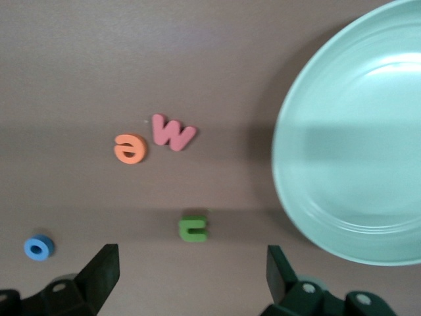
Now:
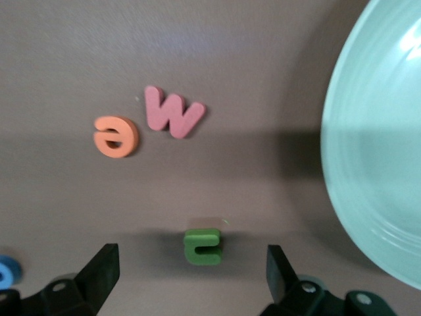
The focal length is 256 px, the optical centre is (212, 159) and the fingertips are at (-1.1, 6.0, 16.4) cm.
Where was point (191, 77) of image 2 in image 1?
[187, 105]
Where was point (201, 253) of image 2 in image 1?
[192, 233]
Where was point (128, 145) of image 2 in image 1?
[139, 155]
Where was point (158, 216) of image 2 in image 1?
[160, 205]
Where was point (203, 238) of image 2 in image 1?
[193, 222]
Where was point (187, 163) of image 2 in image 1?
[182, 168]
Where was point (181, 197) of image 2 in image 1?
[177, 192]
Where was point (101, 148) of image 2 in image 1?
[119, 157]
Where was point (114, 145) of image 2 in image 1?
[129, 154]
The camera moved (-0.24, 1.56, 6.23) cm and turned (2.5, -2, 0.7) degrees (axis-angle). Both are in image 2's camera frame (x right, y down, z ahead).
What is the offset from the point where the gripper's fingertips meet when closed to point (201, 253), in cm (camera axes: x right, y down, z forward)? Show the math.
In image 1: (192, 233)
Lens distortion: small
Corrected for the turn = (192, 233) rotated by (-2.5, 2, -0.7) degrees = (202, 245)
Disparity in y = 245 − 253 = -8 px, too small to triangulate
Depth ≈ 17.1 cm
Right of the camera = (x − centre x) × depth / focal length = (201 − 212) × 17.1 / 256 = -0.7 cm
Down from the camera = (y − centre y) × depth / focal length = (253 − 159) × 17.1 / 256 = 6.3 cm
Offset = (right, down, depth) − fingertips = (-0.7, 6.3, 17.1) − (-1.1, 6.0, 16.4) = (0.4, 0.3, 0.7) cm
Between the fingers? maybe
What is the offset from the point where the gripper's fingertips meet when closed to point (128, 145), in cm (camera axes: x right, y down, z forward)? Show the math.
In image 1: (139, 155)
Lens distortion: small
Corrected for the turn = (139, 155) rotated by (-2.5, 2, -0.7) degrees = (149, 167)
Disparity in y = 167 − 145 = 22 px
Pixels from centre = 167 − 159 = 8 px
Depth = (focal length × move down − pixels from centre × move ahead) / disparity = (256 × 1.56 − 8 × 6.23) / 22 = (399.36 − 49.84) / 22 = 349.52 / 22 = 15.9 cm
Right of the camera = (x − centre x) × depth / focal length = (128 − 212) × 15.9 / 256 = -5.2 cm
Down from the camera = (y − centre y) × depth / focal length = (145 − 159) × 15.9 / 256 = -0.9 cm
Offset = (right, down, depth) − fingertips = (-5.2, -0.9, 15.9) − (-1.1, 6.0, 16.4) = (-4.1, -6.9, -0.5) cm
Between the fingers? no
